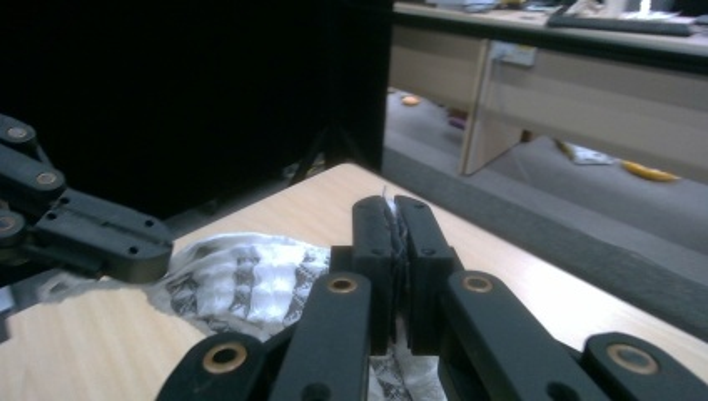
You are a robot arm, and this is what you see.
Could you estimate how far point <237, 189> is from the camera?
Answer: 1.45 metres
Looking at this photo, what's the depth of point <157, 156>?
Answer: 1.18 metres
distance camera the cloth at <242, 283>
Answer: 0.12 metres
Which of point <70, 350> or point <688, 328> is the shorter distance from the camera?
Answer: point <70, 350>
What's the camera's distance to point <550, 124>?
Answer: 1.45 metres
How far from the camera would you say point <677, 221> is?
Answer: 1.52 metres
